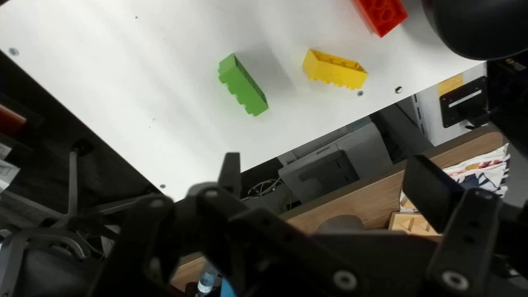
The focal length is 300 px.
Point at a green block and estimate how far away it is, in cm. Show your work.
Pixel: (243, 85)
Opposite edges: (222, 60), (261, 113)
Span in pixels = sqrt((261 - 222)^2 + (113 - 60)^2) = 66 px
Physical span ≈ 6.9 cm
Distance from the camera = focal length * physical span / span in pixels = 300 * 6.9 / 66 = 31.4 cm
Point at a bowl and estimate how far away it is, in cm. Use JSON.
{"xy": [482, 29], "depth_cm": 31.7}
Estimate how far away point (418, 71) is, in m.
0.372
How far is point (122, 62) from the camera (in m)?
0.311
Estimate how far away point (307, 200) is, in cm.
133.0
